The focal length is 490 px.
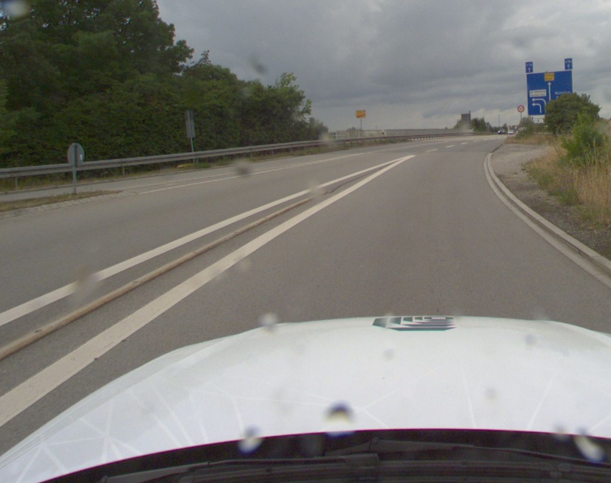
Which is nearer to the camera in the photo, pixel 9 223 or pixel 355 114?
pixel 9 223

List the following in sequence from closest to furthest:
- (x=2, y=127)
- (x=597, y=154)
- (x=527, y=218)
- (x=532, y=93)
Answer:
1. (x=527, y=218)
2. (x=597, y=154)
3. (x=2, y=127)
4. (x=532, y=93)

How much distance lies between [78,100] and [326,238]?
25070 millimetres

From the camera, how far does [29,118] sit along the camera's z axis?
26205 millimetres

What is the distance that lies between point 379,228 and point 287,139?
3069 cm

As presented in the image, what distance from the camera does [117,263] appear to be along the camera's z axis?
6735 mm

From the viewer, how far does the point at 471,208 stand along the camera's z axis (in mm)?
9403

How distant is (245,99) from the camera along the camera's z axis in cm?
3281

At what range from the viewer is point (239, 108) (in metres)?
33.0

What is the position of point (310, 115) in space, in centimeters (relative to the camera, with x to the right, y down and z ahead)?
(48, -1007, 3995)

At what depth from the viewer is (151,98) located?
2964 centimetres

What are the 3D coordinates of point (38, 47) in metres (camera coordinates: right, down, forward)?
(-14.31, -10.60, 28.81)

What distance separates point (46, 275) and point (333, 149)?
30.7 metres

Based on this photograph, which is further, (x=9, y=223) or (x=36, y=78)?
(x=36, y=78)

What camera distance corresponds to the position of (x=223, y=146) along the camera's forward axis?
32.7 meters

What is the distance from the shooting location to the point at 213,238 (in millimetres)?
8062

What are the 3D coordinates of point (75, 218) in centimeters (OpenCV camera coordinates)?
(-430, -55, 1084)

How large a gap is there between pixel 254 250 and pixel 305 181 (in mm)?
9406

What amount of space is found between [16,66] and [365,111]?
2381cm

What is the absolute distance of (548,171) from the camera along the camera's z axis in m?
11.4

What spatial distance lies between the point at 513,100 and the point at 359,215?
33.4 metres

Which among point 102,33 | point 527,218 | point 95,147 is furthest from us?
point 102,33
